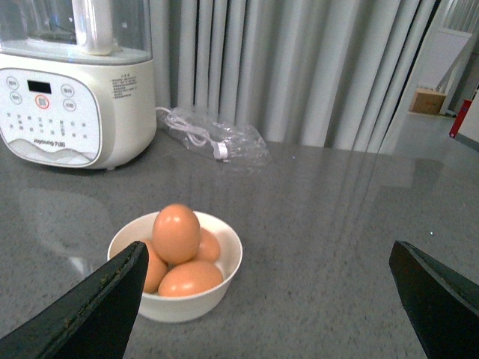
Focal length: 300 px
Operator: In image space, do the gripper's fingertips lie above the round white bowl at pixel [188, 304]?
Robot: Yes
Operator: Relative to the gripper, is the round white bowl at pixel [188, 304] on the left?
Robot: Yes
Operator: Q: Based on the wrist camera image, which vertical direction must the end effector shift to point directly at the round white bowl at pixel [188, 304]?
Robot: down
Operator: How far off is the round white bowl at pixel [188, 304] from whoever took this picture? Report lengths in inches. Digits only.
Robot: 9.0
